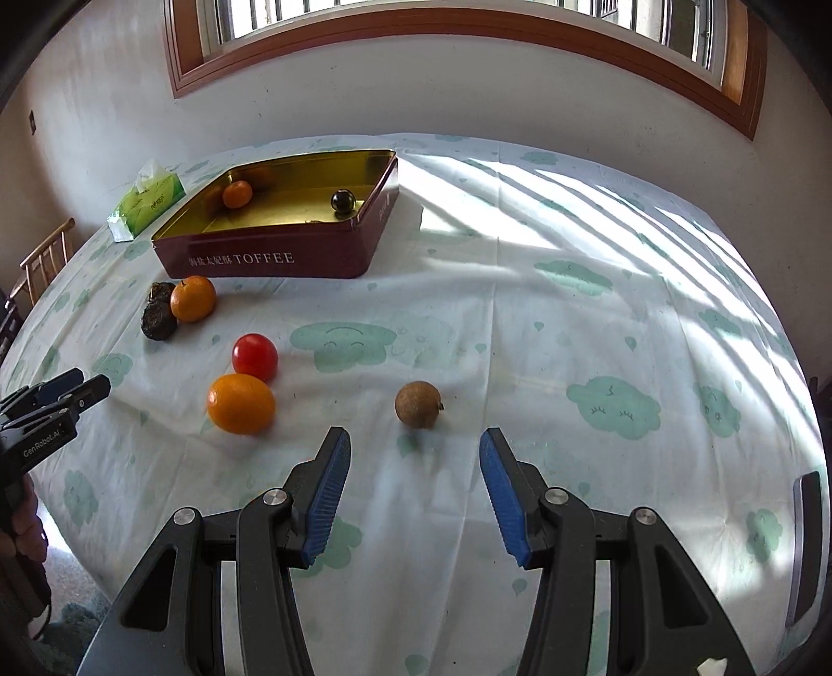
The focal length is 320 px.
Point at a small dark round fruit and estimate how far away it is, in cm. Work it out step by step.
Pixel: (417, 400)
Edges: (406, 425), (430, 384)
Size in pixels = √((430 − 406)² + (425 − 384)²) = 48 px
Real size ≈ 2.4 cm
Distance from the camera = focal length × real size / size in pixels = 320 × 2.4 / 48 = 16.0 cm
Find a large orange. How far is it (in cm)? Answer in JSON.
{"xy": [241, 404], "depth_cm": 15.0}
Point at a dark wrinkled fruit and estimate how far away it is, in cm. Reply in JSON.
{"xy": [160, 322], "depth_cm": 20.5}
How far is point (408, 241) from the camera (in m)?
0.278
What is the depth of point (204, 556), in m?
0.055
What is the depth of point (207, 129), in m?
0.628
